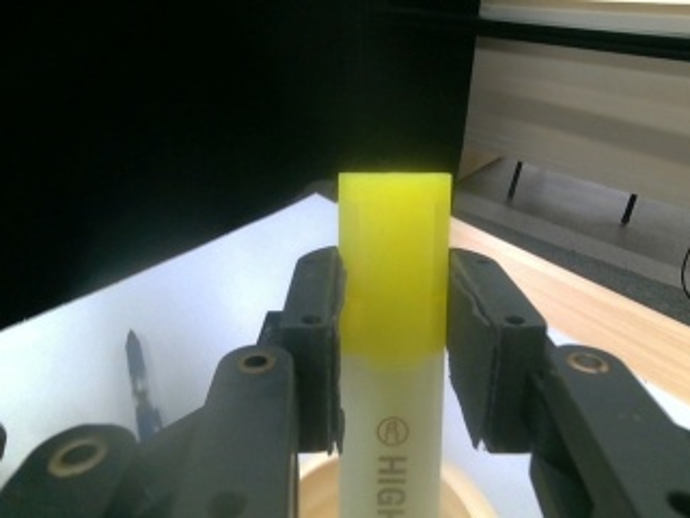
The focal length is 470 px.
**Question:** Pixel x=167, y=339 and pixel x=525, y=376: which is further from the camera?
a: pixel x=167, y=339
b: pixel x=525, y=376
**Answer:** a: pixel x=167, y=339

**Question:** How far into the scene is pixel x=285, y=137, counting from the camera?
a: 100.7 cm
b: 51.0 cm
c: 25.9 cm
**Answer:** a: 100.7 cm

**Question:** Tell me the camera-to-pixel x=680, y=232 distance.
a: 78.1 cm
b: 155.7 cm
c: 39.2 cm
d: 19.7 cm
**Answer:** b: 155.7 cm

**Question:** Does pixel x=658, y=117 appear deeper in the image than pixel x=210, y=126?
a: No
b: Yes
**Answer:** b: Yes

